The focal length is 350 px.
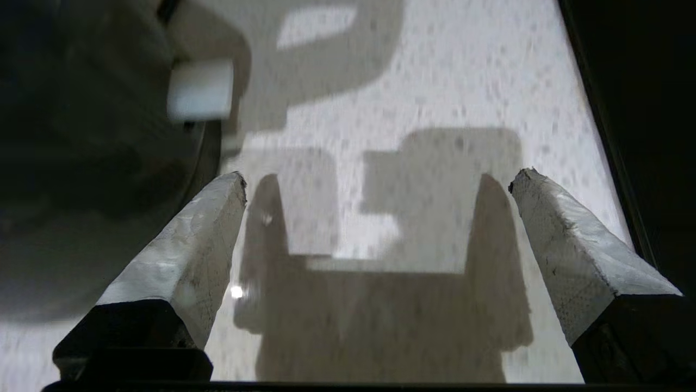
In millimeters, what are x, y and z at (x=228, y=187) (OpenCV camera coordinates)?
(-37, -5, 111)

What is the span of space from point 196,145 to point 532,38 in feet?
0.514

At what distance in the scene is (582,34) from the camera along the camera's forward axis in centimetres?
15.6

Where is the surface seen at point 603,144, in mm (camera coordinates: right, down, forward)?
(106, -25, 144)

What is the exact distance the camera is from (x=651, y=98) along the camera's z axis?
5.72 inches

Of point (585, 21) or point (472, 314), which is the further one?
point (585, 21)

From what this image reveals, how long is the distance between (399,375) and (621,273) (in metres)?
0.082

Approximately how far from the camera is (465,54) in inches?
6.38

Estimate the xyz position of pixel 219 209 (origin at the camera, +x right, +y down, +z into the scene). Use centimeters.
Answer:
(-3.7, 0.2, 10.1)

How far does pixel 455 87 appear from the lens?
15.8cm

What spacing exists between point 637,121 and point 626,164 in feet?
0.067

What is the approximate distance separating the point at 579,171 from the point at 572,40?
6.4 cm

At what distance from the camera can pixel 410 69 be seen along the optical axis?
0.532 feet

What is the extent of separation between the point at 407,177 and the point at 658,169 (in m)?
0.098

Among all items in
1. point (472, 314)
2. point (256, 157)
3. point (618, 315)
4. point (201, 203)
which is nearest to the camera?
point (618, 315)

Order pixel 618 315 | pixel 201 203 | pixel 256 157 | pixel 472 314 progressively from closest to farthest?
1. pixel 618 315
2. pixel 201 203
3. pixel 472 314
4. pixel 256 157

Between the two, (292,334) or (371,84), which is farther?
(371,84)

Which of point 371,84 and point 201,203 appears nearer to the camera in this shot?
point 201,203

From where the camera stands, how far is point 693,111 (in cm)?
14.2

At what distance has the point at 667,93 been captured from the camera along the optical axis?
5.72 inches

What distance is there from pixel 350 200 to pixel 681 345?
108 millimetres

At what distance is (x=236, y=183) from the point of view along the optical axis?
0.117m

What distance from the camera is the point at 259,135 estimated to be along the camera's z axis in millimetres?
160
